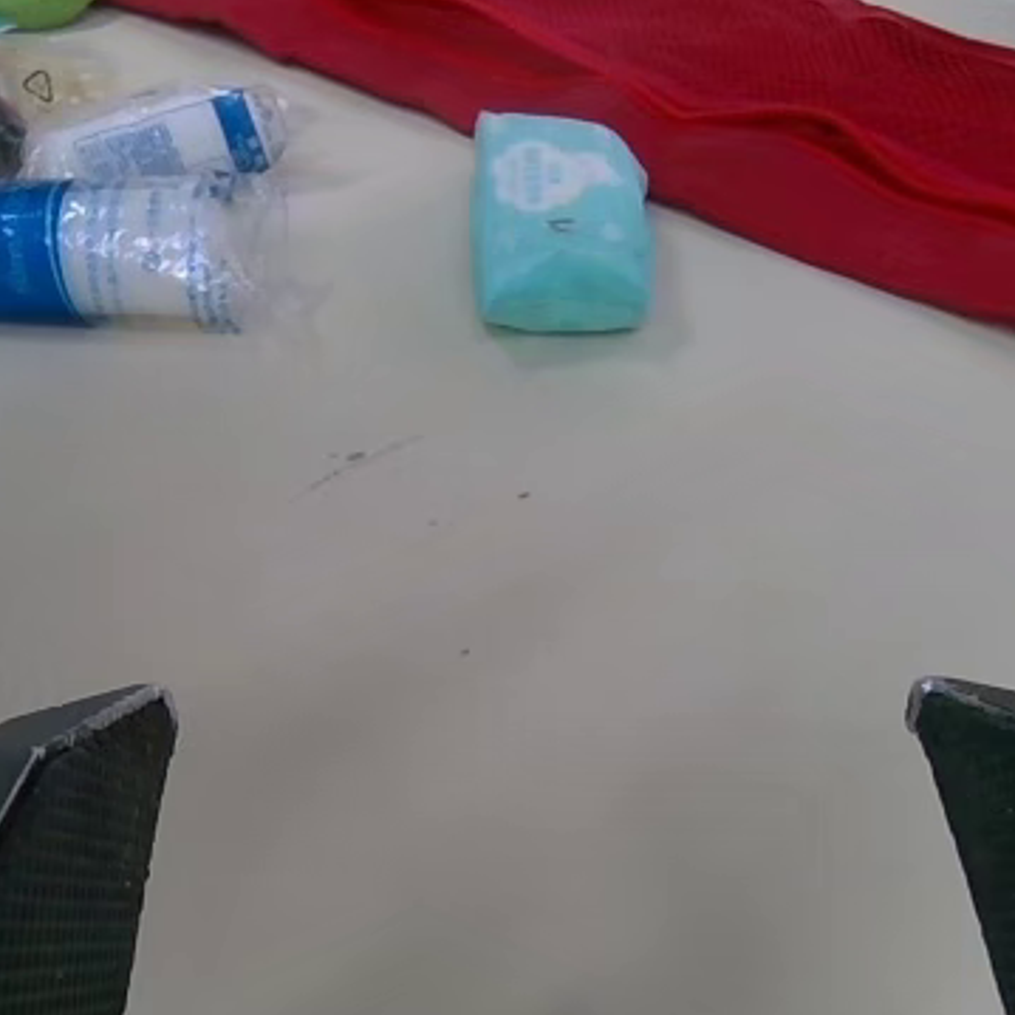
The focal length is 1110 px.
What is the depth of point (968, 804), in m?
0.094
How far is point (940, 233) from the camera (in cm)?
30.0
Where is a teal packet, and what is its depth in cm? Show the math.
Pixel: (566, 253)
Endpoints: (473, 223), (646, 223)
Span in the image = 646 - 473 = 173 px
Real span ≈ 4.3 cm
Depth = focal length · real span / span in the image = 1110 · 4.3 / 173 = 27.6 cm
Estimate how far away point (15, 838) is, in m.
0.067
